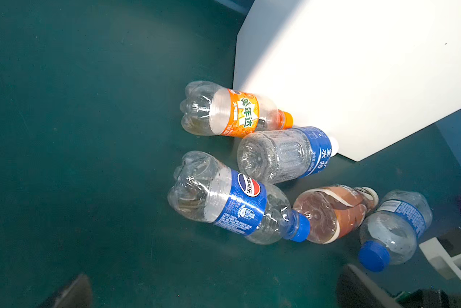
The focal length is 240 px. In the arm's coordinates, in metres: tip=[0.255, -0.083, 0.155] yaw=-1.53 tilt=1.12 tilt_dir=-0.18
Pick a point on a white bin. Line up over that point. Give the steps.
White bin: at (394, 34)
Where the gripper would land: (136, 297)
Error right in the image ≈ 0.185 m
Error up in the image ≈ 0.201 m
Image right, in the arm's axes = (cos(yaw), sin(yaw)) = (cos(-1.53), sin(-1.53)) = (0.041, -0.999)
Image up, in the arm's axes = (-sin(yaw), cos(yaw)) = (0.999, 0.041)
Move = error right * image right + error up * image up = 0.185 * (0.041, -0.999) + 0.201 * (0.999, 0.041) = (0.208, -0.177) m
Goal = tip + move = (0.255, -0.083) + (0.208, -0.177) = (0.463, -0.260) m
Distance to move = sqrt(0.208^2 + (-0.177)^2) = 0.273 m
Lined up before the move (within 0.02 m)? 0.273 >= 0.02, so no
